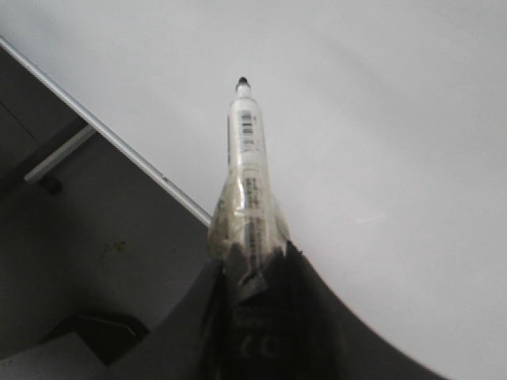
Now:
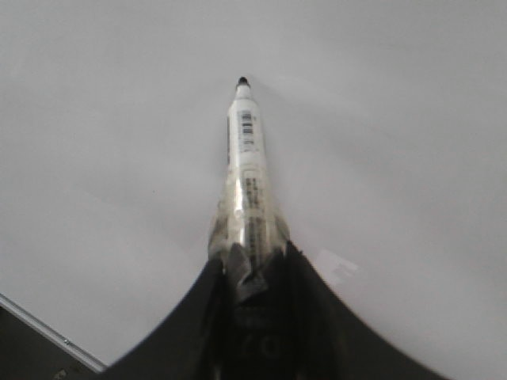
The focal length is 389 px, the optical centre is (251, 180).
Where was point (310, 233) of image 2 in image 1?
[382, 92]
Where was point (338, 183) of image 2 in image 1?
[413, 54]
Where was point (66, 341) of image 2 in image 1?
[161, 177]
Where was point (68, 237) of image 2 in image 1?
[190, 89]
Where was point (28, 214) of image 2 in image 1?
[161, 68]
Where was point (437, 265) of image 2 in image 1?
[466, 118]
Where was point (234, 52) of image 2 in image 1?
out of view
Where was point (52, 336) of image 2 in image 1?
[151, 173]
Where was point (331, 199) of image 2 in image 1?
[404, 66]
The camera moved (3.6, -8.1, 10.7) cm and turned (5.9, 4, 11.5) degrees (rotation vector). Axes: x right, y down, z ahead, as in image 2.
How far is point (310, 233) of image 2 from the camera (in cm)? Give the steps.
In image 1: (382, 92)
Lens distortion: small
Corrected for the turn = (382, 92) rotated by (-5.9, -4, -11.5) degrees = (335, 114)
Shift in y = 114 - 233 = -119 px
Pixels from centre = 114 - 180 = -66 px
Depth = (focal length * move down - pixels from centre * move ahead) / shift = (389 * (-8.1) - (-66) * 10.7) / (-119) = (-3150.9 - (-706.2)) / (-119) = -2444.7 / (-119) = 20.5 cm
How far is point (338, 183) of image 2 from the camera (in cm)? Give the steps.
In image 1: (413, 54)
Lens distortion: small
Corrected for the turn = (413, 54) rotated by (-5.9, -4, -11.5) degrees = (355, 74)
Shift in y = 74 - 183 = -109 px
Pixels from centre = 74 - 180 = -106 px
Depth = (focal length * move down - pixels from centre * move ahead) / shift = (389 * (-8.1) - (-106) * 10.7) / (-109) = (-3150.9 - (-1134.2)) / (-109) = -2016.7 / (-109) = 18.5 cm
